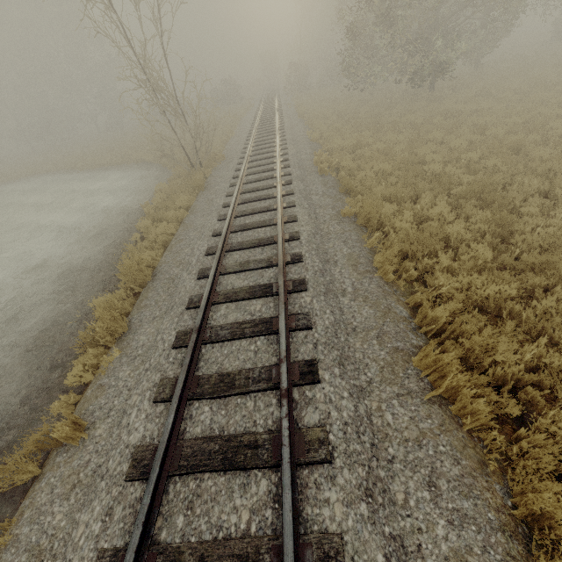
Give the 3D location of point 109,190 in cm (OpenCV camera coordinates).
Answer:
(-1080, -572, 1767)

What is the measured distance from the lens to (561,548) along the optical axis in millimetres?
2436

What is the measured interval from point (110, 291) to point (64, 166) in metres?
26.8

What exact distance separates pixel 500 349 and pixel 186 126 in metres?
15.2

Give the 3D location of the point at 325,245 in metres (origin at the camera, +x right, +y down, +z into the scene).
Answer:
(1.09, -0.88, 6.91)

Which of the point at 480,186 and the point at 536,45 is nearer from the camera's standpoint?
the point at 480,186

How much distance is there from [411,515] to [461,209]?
779 centimetres

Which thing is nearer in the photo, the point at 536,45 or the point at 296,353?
the point at 296,353

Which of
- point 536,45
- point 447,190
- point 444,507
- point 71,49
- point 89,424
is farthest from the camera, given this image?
point 71,49

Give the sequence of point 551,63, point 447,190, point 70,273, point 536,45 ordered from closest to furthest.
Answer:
point 447,190
point 70,273
point 551,63
point 536,45

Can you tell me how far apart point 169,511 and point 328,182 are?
9757mm

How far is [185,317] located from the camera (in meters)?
5.59

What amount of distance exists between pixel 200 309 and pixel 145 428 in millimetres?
2091

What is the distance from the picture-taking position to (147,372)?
4750mm

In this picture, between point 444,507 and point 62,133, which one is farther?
point 62,133

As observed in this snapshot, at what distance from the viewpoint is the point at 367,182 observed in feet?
31.5

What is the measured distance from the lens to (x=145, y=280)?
7258mm

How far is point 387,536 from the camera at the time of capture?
2.67 m

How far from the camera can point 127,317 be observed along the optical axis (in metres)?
6.50

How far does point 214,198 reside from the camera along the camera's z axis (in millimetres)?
11039

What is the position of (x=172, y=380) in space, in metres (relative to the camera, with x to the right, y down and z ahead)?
(-1.69, 1.56, 4.39)
